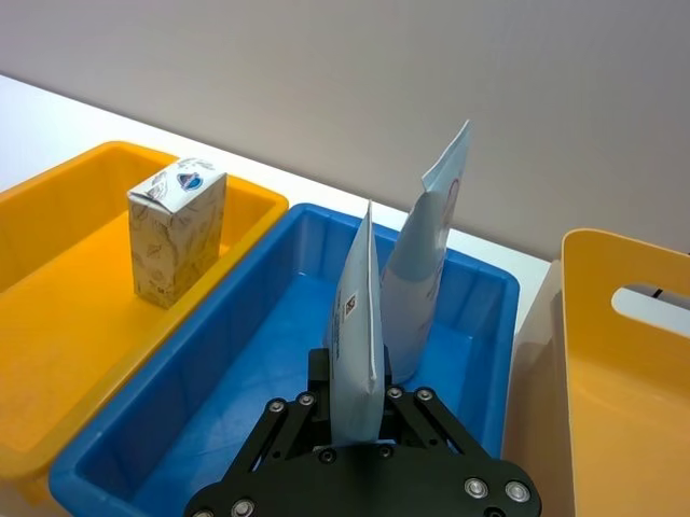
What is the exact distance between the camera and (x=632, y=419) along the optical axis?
0.324 metres

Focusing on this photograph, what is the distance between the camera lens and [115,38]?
0.498 meters

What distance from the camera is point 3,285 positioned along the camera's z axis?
1.043 ft

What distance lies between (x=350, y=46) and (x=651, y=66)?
0.842ft

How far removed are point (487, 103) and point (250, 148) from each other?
0.294 meters

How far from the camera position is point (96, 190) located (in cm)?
37.0

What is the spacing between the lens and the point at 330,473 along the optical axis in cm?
10.4

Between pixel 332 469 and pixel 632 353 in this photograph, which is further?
pixel 632 353

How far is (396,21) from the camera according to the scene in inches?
15.01

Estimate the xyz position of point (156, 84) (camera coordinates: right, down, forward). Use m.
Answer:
(-0.234, -0.214, 0.518)

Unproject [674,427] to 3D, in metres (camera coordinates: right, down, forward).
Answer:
(0.254, 0.132, 0.325)

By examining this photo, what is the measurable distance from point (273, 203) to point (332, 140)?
164 millimetres

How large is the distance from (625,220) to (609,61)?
6.13 inches

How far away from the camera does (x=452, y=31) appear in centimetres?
36.6

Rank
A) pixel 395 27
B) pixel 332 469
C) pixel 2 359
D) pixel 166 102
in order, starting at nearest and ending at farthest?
pixel 332 469 < pixel 2 359 < pixel 395 27 < pixel 166 102

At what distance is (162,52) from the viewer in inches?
19.37

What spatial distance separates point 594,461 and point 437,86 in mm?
338

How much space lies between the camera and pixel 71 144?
465 mm

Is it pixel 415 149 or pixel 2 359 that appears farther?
pixel 415 149

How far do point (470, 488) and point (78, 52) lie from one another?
638mm

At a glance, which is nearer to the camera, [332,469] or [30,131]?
[332,469]

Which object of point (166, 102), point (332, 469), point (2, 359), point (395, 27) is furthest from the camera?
point (166, 102)

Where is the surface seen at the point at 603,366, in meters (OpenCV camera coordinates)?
(0.212, 0.091, 0.348)
